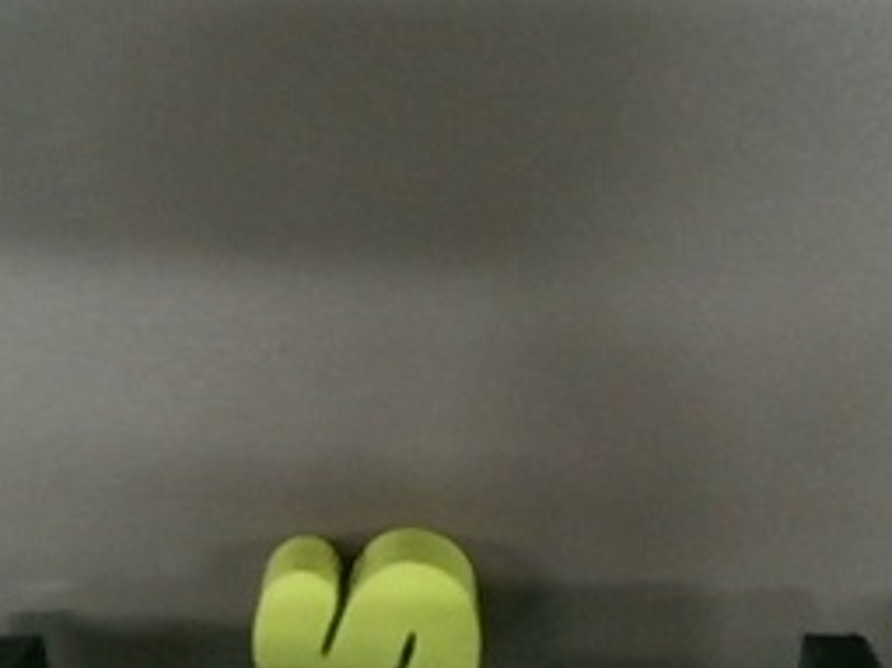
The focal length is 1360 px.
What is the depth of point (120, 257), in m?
0.142
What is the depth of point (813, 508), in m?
0.154
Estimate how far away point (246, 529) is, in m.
0.149
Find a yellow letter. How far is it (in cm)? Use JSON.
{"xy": [334, 648], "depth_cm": 14.5}
